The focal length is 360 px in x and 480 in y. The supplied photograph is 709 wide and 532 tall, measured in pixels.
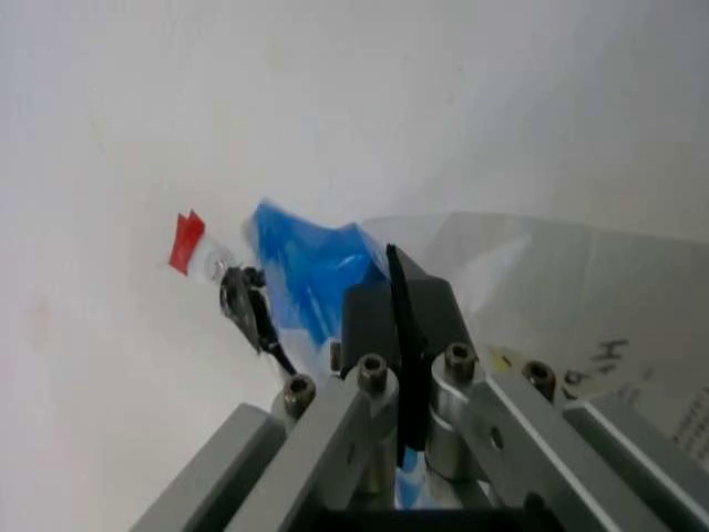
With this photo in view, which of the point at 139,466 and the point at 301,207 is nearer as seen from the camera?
the point at 301,207

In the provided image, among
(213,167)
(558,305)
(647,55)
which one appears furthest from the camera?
(213,167)

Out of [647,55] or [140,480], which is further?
[140,480]

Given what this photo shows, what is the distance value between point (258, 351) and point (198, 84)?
0.700ft

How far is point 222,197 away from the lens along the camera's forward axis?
1.250 feet

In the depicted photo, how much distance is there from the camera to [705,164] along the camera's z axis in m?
0.275

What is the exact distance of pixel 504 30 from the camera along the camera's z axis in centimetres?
28.9

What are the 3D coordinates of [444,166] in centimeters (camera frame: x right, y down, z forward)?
(8.4, -6.9, 32.2)

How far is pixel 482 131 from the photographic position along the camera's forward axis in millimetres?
309

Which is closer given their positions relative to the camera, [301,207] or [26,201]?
[301,207]

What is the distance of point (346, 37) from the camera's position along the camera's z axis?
319 mm

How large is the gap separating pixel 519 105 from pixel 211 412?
41.9cm

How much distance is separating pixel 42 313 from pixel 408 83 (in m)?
0.522

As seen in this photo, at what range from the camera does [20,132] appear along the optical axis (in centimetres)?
42.8

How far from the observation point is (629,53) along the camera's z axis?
0.895 feet

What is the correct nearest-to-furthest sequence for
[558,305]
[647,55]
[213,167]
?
[647,55] → [558,305] → [213,167]

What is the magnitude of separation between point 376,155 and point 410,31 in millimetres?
83

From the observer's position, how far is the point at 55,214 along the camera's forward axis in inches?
17.37

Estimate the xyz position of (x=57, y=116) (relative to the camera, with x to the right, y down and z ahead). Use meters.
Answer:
(-0.340, -0.133, 0.411)

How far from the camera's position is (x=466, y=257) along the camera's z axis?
332mm

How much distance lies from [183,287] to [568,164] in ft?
1.325

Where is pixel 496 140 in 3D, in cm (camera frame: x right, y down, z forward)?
(12.5, -8.4, 30.7)

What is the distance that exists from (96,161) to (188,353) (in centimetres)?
19.6
